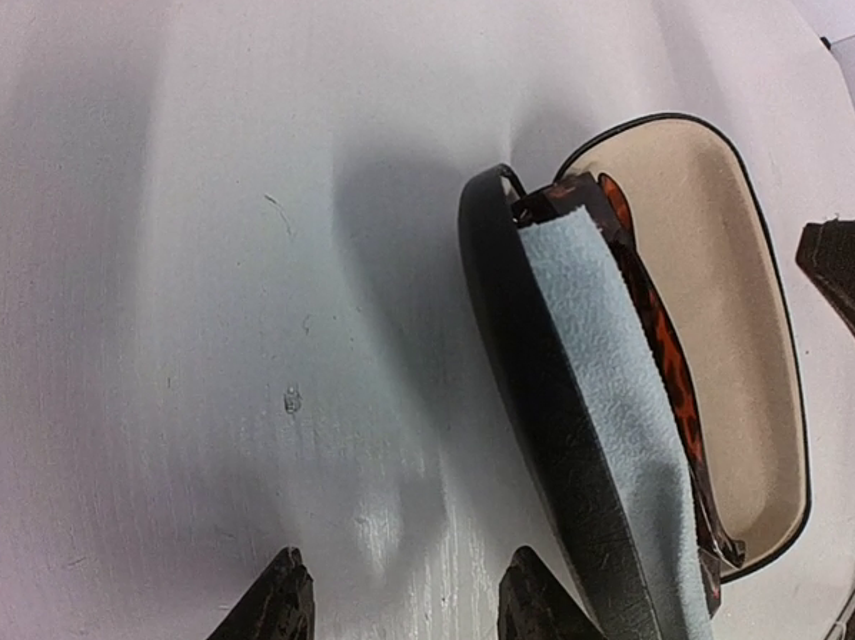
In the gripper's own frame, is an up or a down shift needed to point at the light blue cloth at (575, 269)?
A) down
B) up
B

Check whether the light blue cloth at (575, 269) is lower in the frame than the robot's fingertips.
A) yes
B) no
B

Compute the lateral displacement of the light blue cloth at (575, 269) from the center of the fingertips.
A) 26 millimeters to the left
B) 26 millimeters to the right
B

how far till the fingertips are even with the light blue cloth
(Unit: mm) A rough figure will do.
8 millimeters

